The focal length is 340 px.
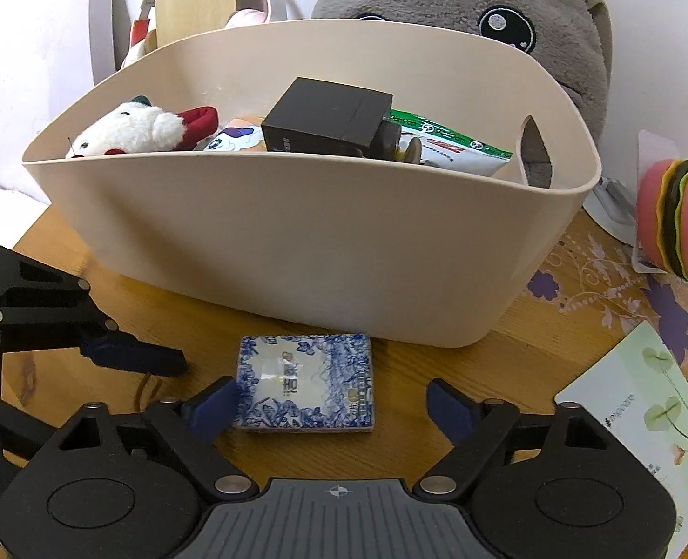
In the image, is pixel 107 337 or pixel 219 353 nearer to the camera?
pixel 107 337

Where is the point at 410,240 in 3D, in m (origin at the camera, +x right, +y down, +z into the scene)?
(0.020, -0.012, 0.105)

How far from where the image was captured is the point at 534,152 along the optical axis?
236mm

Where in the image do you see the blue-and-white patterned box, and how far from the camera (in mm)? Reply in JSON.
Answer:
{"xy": [305, 386], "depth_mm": 146}

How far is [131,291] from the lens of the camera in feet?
0.683

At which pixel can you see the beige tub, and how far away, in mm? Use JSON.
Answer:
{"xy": [321, 255], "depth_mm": 122}

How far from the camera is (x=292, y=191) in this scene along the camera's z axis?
0.097m

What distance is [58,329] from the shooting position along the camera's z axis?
0.109 metres

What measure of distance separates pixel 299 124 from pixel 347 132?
17 mm

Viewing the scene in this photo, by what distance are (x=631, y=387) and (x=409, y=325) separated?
0.507 ft

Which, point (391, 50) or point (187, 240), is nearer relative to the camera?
point (187, 240)

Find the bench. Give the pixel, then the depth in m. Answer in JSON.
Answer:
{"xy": [503, 367], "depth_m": 0.170}

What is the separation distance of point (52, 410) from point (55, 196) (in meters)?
0.133

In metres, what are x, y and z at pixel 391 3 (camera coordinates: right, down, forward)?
(0.035, -0.202, 0.195)

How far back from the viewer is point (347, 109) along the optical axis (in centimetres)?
11.0

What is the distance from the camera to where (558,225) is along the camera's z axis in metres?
0.092

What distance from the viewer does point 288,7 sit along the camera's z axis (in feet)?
0.923

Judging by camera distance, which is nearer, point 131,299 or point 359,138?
point 359,138

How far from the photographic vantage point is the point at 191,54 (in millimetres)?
237

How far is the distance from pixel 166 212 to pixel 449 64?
0.210m
